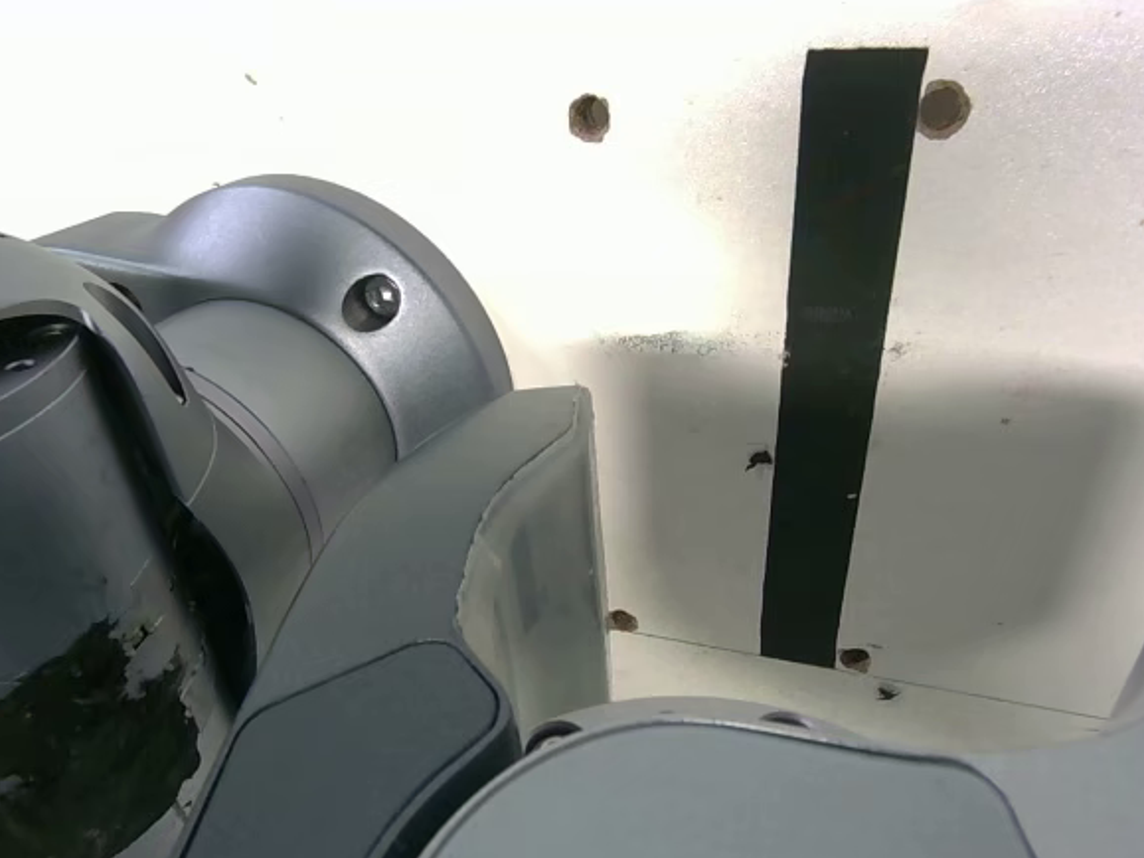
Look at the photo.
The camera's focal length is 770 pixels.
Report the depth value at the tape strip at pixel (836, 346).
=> 16.2 cm
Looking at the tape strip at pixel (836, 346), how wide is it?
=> 2.0 cm
